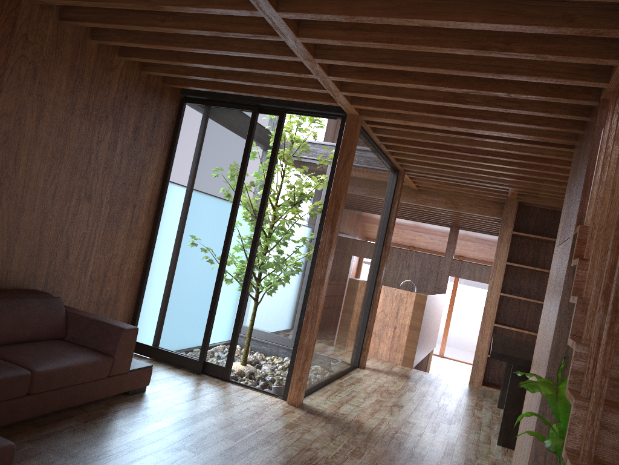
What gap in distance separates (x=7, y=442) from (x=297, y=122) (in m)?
4.13

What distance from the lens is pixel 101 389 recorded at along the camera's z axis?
325cm

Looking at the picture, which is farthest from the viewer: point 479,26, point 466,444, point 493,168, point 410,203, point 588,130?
point 410,203

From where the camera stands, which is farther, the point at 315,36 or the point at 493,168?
the point at 493,168

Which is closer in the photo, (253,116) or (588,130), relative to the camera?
(588,130)

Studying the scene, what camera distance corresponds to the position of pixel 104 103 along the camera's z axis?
12.8ft

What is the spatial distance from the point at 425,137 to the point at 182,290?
2.43m

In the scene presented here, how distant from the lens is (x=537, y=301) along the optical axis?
6326 millimetres

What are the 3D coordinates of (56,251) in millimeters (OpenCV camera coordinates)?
(-1830, 112, 3747)

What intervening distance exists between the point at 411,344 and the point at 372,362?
1.87 feet

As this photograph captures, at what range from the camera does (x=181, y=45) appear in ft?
11.3

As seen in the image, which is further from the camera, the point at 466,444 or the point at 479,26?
the point at 466,444

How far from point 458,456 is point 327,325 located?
1536 mm

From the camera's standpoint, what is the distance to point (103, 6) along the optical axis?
9.89 ft

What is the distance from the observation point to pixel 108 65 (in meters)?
3.87

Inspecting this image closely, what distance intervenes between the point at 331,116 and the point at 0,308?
2665 millimetres

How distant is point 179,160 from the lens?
4695 millimetres

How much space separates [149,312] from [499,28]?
3594 mm

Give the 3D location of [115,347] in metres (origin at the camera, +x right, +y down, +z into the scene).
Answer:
(-1.26, 0.70, 3.35)

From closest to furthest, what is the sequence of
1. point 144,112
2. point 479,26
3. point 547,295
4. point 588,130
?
1. point 479,26
2. point 588,130
3. point 547,295
4. point 144,112

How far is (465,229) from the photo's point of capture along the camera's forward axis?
911cm

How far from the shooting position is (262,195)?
14.6ft

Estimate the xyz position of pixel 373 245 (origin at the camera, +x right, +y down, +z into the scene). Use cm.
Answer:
(60, 11, 580)
